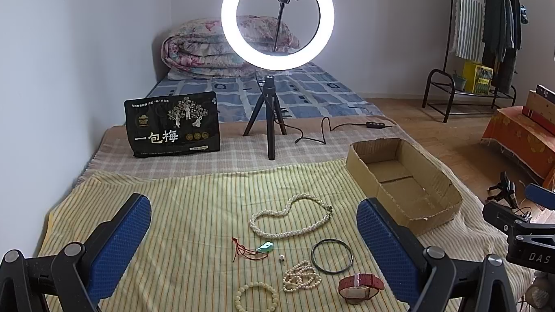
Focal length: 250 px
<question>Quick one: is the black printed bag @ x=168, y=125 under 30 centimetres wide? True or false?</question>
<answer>true</answer>
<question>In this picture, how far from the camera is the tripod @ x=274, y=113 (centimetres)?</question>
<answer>The tripod @ x=274, y=113 sits about 61.9 centimetres away.</answer>
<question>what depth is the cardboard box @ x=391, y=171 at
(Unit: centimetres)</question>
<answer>It's 52.6 centimetres away.</answer>
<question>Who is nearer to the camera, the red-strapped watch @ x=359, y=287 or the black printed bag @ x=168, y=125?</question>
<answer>The red-strapped watch, by the look of it.</answer>
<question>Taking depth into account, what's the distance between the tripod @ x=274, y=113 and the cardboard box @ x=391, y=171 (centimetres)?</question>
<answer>They're about 32.6 centimetres apart.</answer>
